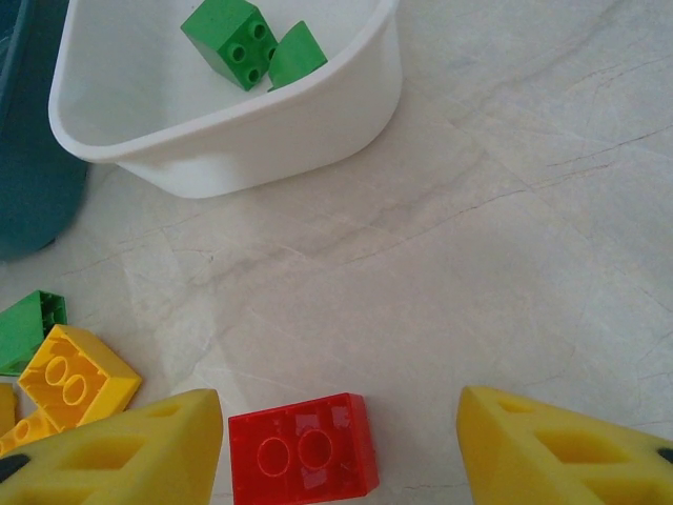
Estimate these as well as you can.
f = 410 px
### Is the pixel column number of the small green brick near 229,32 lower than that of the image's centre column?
yes

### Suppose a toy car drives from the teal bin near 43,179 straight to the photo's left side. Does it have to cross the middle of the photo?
no

